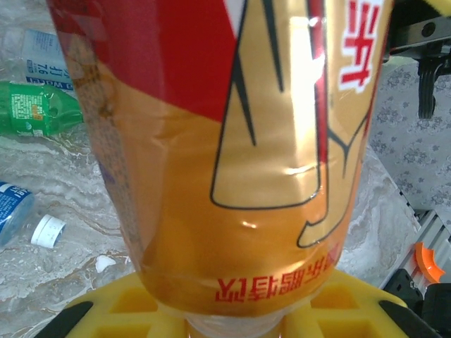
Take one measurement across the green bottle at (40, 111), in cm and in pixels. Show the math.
Physical size ≈ 5.7 cm
Endpoints: (40, 135), (42, 85)
Apparent size = √((42 − 40)² + (135 − 85)²) = 50 px
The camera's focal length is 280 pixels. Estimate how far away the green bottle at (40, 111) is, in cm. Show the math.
Distance = focal length × physical size ÷ apparent size = 280 × 5.7 ÷ 50 = 31.9 cm
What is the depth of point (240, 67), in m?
0.043
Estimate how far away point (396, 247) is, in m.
0.557
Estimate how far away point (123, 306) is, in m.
0.065
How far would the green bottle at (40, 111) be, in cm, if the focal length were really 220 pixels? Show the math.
Distance = focal length × physical size ÷ apparent size = 220 × 5.7 ÷ 50 = 25.1 cm
